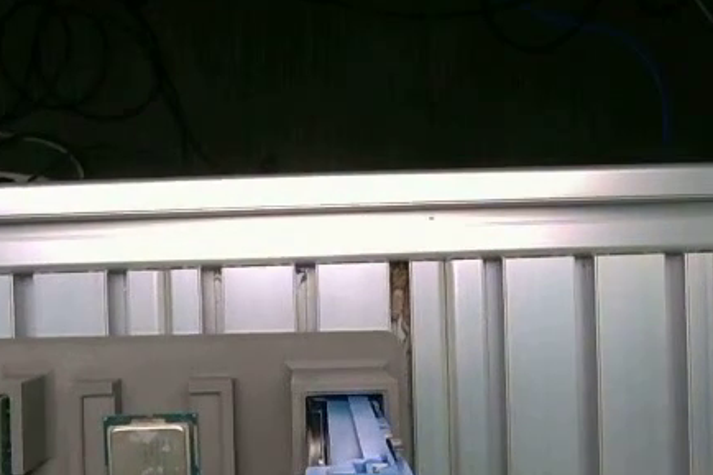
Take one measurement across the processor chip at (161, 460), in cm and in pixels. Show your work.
Actual size: about 3.5 cm
Edge pixels: (108, 463), (196, 459)
Apparent size = sqrt((196 - 108)^2 + (463 - 459)^2) = 88 px
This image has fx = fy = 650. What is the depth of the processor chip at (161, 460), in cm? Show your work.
Depth = focal length * actual size / apparent size = 650 * 3.5 / 88 = 25.9 cm
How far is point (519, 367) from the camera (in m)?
0.28
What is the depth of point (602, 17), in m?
1.12
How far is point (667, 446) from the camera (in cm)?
28.1
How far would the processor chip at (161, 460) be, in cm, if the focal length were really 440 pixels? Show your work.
Depth = focal length * actual size / apparent size = 440 * 3.5 / 88 = 17.5 cm
